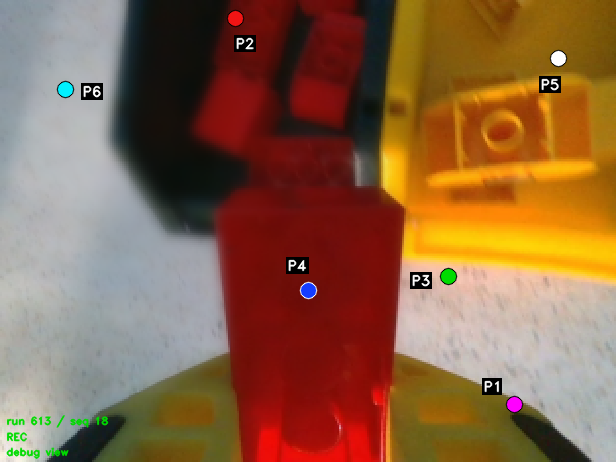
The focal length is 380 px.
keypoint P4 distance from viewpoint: 65 millimetres
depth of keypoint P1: 66 millimetres
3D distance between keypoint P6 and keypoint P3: 295 millimetres
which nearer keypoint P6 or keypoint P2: keypoint P2
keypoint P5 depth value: 192 millimetres
